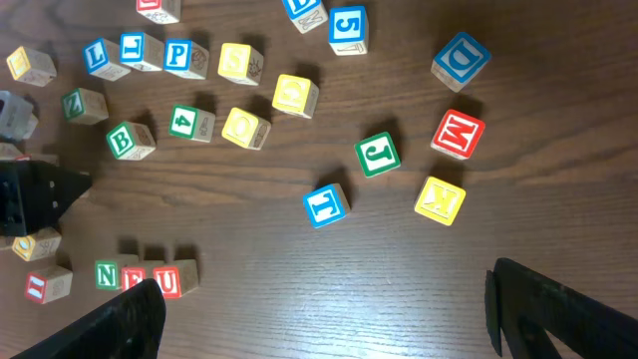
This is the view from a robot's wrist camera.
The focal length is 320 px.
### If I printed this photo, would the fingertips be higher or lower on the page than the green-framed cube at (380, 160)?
Lower.

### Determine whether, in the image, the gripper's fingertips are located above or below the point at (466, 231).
Below.

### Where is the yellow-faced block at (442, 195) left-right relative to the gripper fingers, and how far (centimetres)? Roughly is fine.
10 centimeters to the right.

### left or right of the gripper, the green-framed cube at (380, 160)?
Right.

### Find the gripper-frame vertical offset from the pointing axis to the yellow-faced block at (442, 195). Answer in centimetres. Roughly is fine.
5 centimeters down.

